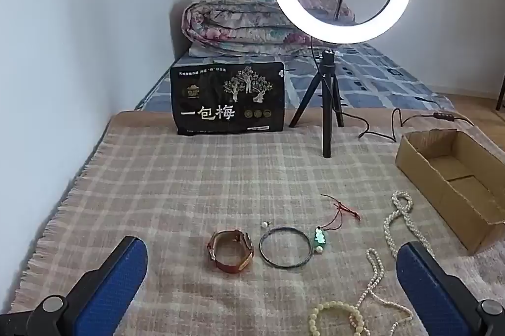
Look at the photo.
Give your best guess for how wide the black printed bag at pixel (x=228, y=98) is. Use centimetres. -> approximately 14.8 cm
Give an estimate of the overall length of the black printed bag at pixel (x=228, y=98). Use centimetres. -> approximately 23.8 cm
